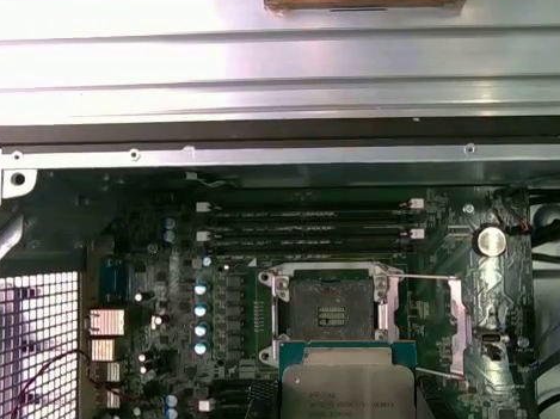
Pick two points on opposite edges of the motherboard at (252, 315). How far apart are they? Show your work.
Real size: about 30.0 cm
Edge pixels: (91, 316), (533, 315)
Size in pixels = sqrt((533 - 91)^2 + (316 - 315)^2) = 442 px
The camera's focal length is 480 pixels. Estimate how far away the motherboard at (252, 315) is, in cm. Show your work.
Distance from the camera = focal length * real size / size in pixels = 480 * 30.0 / 442 = 32.6 cm
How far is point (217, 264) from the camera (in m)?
0.339
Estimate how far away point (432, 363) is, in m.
0.332
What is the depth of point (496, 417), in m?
0.329
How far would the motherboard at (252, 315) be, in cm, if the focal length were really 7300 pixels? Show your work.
Distance from the camera = focal length * real size / size in pixels = 7300 * 30.0 / 442 = 495.5 cm
